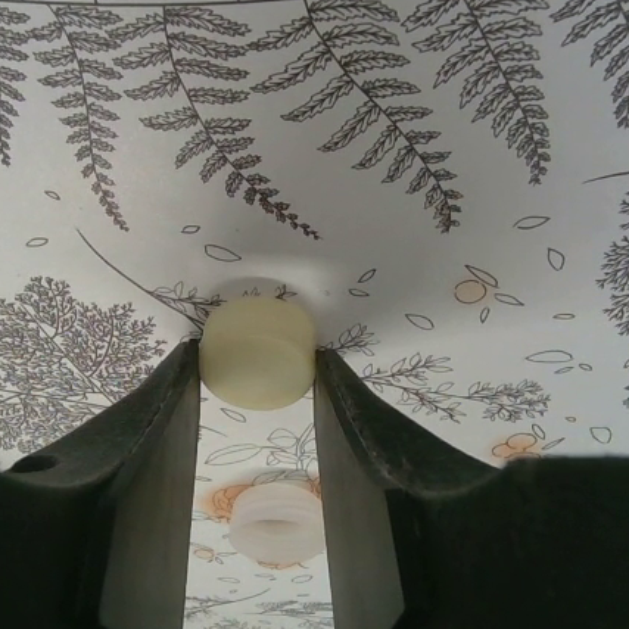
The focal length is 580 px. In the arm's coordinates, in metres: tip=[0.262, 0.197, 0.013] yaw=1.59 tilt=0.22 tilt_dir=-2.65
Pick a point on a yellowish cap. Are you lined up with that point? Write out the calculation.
Yellowish cap: pixel (258, 345)
Going straight down, the gripper lands at: (258, 356)
Offset right in the image ≈ 0.001 m
Offset up in the image ≈ 0.012 m
Image right, in the arm's axes = (cos(yaw), sin(yaw)) = (cos(1.59), sin(1.59)) = (-0.019, 1.000)
Image up, in the arm's axes = (-sin(yaw), cos(yaw)) = (-1.000, -0.019)
Move = offset right · image right + offset up · image up = 0.001 · (-0.019, 1.000) + 0.012 · (-1.000, -0.019) = (-0.012, 0.001) m
New position = tip + move = (0.262, 0.197) + (-0.012, 0.001) = (0.250, 0.198) m
Length of the move = √((-0.012)² + 0.001²) = 0.012 m
Lined up (within 0.02 m)? 0.012 < 0.02, so yes
